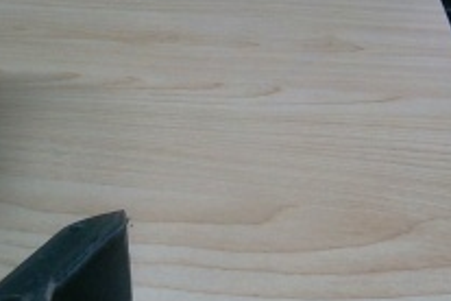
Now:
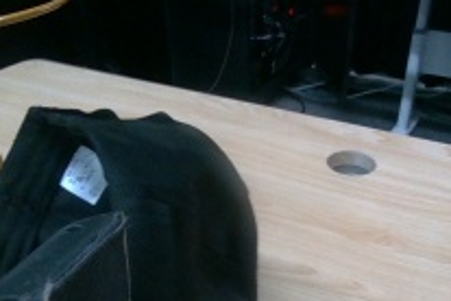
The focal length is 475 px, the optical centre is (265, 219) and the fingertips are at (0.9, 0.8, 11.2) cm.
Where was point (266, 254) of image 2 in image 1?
[15, 70]
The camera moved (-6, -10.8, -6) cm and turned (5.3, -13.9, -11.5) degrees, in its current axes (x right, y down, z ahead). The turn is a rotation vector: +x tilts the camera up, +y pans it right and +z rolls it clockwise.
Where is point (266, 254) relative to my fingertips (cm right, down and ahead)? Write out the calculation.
In image 1: (15, 70)
Lens distortion: small
With the camera's turn undone = (15, 70) rotated by (-5.3, 13.9, 11.5) degrees = (177, 96)
Disparity in y = 96 - 254 = -158 px
Pixels from centre = 96 - 219 = -123 px
Depth = (focal length * move down - pixels from centre * move ahead) / disparity = (475 * (-10.8) - (-123) * (-6)) / (-158) = (-5130 - 738) / (-158) = -5868 / (-158) = 37.1 cm
Right of the camera = (x - centre x) * depth / focal length = (266 - 265) * 37.1 / 475 = 0.1 cm
Down from the camera = (y - centre y) * depth / focal length = (254 - 219) * 37.1 / 475 = 2.7 cm
Offset = (right, down, depth) - fingertips = (0.1, 2.7, 37.1) - (0.9, 0.8, 11.2) = (-0.8, 1.9, 25.9) cm
Between the fingers? no
